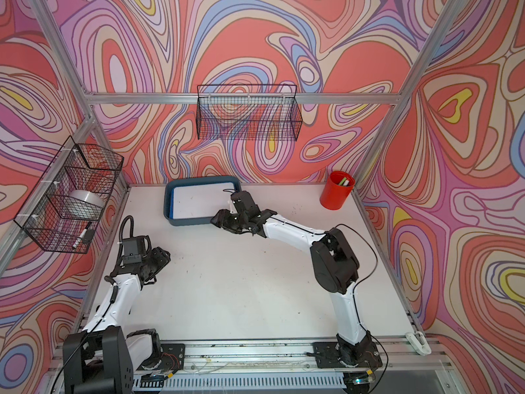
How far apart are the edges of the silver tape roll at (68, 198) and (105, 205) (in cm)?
9.9
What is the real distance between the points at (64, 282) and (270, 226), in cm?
71.6
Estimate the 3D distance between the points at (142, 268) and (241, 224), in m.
0.34
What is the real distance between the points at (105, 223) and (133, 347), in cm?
68.3
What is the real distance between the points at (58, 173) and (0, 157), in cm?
15.1
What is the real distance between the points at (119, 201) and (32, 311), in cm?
62.8
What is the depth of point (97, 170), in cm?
100.9
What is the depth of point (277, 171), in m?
1.21
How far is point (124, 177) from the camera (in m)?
1.21
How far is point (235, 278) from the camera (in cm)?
91.2
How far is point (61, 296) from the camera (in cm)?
80.3
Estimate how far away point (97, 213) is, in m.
0.74
